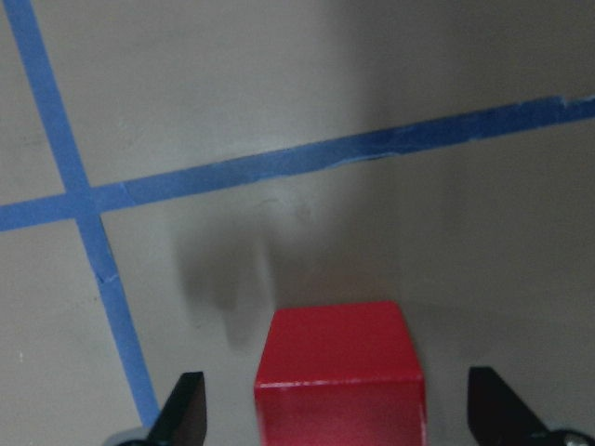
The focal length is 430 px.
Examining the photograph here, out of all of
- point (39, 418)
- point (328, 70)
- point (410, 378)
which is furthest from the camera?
point (39, 418)

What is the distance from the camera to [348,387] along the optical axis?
12.4cm

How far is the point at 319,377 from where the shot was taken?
0.126 metres

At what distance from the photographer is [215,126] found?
15.5 cm

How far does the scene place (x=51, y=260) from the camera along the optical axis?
0.171m

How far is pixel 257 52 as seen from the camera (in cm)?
14.8

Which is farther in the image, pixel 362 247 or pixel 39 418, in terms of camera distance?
pixel 39 418

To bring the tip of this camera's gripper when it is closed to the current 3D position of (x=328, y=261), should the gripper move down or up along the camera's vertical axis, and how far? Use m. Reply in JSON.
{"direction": "up", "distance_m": 0.043}

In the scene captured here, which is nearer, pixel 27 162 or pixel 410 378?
pixel 410 378

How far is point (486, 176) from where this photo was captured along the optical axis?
0.154 metres

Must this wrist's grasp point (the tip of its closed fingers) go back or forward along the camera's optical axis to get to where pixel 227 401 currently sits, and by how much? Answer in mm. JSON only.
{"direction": "forward", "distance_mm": 23}

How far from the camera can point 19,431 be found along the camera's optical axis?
193 millimetres

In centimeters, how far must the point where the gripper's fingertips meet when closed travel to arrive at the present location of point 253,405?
4.4

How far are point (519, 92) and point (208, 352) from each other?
0.152 metres

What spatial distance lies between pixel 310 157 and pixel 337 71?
3.1 centimetres

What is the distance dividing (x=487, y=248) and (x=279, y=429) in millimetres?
98

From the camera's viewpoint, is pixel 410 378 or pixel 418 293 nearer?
pixel 410 378

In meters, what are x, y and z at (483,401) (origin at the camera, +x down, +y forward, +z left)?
(0.055, 0.134, -0.057)

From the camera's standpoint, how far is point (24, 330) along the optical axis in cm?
18.0

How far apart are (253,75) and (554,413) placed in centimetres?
17.9

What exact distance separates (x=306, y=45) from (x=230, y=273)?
88mm

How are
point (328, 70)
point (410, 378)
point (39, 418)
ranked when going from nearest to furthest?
point (410, 378), point (328, 70), point (39, 418)

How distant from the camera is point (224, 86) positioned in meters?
0.151

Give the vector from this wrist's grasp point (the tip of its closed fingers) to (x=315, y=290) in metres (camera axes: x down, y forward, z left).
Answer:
(-0.032, 0.008, 0.006)

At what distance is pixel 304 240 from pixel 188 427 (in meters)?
0.074

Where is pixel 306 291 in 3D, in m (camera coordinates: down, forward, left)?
(0.026, 0.169, -0.002)

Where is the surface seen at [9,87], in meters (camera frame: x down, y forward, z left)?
(-0.050, 0.155, 0.105)
